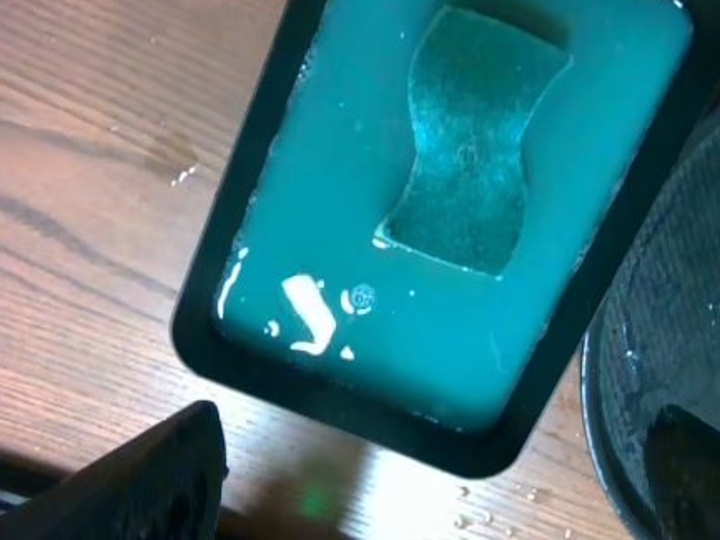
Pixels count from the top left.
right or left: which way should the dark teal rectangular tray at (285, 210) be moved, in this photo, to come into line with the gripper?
Right
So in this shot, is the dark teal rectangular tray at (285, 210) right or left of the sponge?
Left
